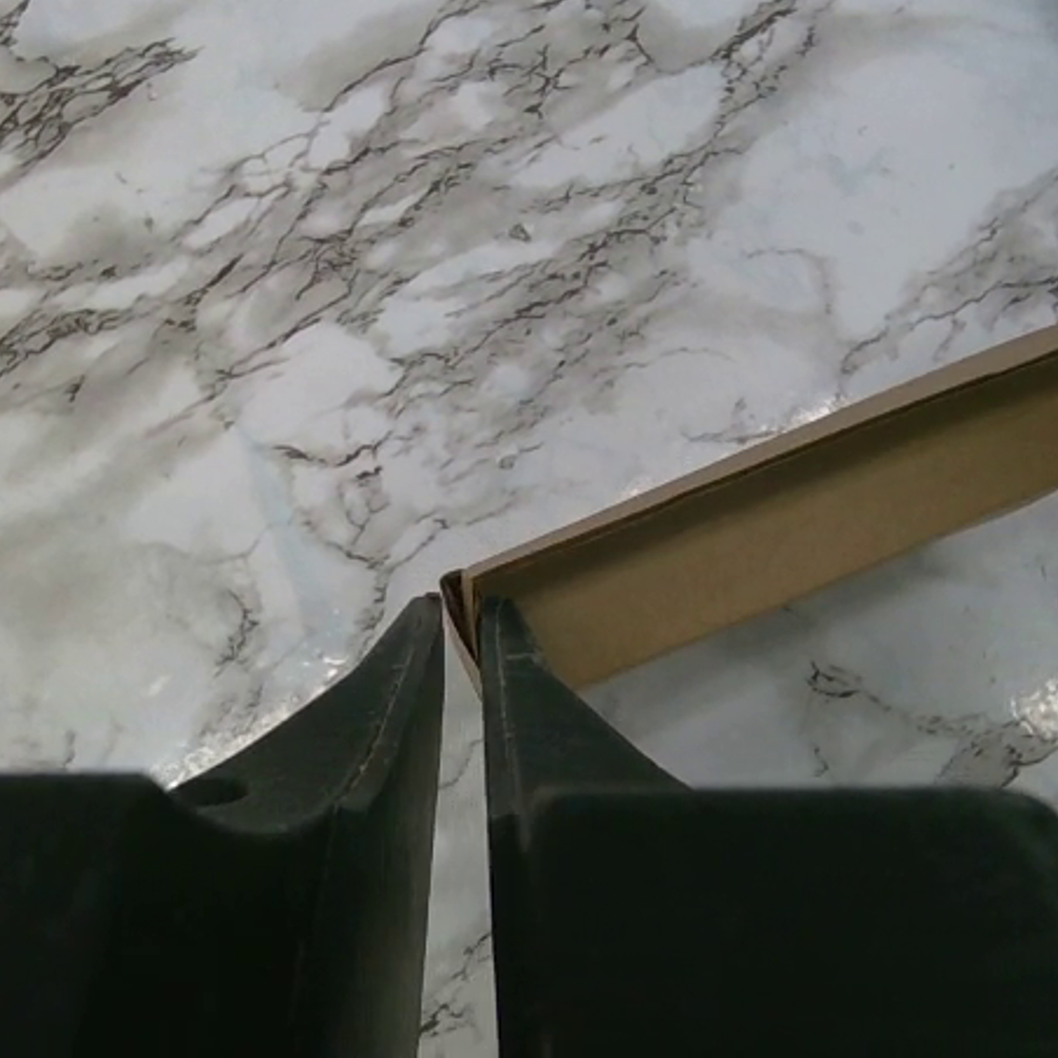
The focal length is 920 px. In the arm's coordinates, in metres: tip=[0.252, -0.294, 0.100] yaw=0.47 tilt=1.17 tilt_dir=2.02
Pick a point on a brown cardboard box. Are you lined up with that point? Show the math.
Brown cardboard box: at (956, 448)
Going straight down, the gripper lands at: (467, 682)
Error right in the picture: about 0.088 m
Error up in the picture: about 0.032 m
Picture right, in the arm's axes = (cos(yaw), sin(yaw)) = (cos(0.47), sin(0.47)) = (0.892, 0.453)
Picture up, in the arm's axes = (-sin(yaw), cos(yaw)) = (-0.453, 0.892)
Move = error right * picture right + error up * picture up = 0.088 * (0.892, 0.453) + 0.032 * (-0.453, 0.892) = (0.064, 0.068) m
Goal = tip + move = (0.252, -0.294) + (0.064, 0.068) = (0.316, -0.226) m
Distance to move = sqrt(0.064^2 + 0.068^2) = 0.093 m
Lined up (within 0.02 m)? 0.093 >= 0.02, so no
